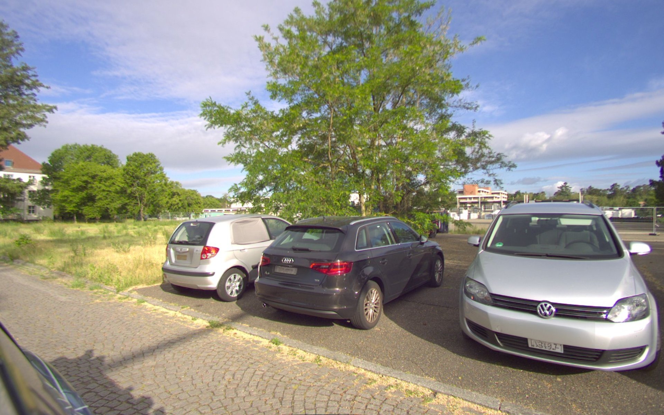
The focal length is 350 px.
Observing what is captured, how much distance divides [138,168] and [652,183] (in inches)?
3315

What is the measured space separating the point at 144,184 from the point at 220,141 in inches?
1984

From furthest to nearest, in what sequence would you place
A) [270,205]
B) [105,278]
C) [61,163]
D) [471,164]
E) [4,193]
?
[61,163], [4,193], [471,164], [270,205], [105,278]

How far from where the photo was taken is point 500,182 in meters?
14.8

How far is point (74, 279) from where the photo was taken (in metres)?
8.50

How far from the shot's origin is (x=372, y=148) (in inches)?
468

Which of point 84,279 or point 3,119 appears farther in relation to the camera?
point 3,119

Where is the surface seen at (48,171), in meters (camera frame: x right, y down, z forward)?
(-60.52, -7.39, 75.14)

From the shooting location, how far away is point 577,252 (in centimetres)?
368

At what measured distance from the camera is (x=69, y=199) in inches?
2368

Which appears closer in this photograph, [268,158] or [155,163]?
[268,158]

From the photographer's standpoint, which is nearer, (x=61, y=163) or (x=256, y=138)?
(x=256, y=138)

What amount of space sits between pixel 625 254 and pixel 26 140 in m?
67.4

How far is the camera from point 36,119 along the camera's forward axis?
4929 centimetres

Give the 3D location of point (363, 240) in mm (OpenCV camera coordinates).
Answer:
(503, 448, 4675)

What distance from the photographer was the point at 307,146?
12132mm

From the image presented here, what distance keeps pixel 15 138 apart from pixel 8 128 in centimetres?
154

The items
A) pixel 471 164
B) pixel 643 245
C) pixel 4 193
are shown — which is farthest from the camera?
pixel 4 193

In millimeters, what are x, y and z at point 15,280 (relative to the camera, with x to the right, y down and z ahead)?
(-7561, 1758, 8380)

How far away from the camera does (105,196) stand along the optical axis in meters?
60.1

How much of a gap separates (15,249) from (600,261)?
1853 centimetres

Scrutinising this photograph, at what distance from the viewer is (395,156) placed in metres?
10.5

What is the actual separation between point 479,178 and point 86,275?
43.3 ft
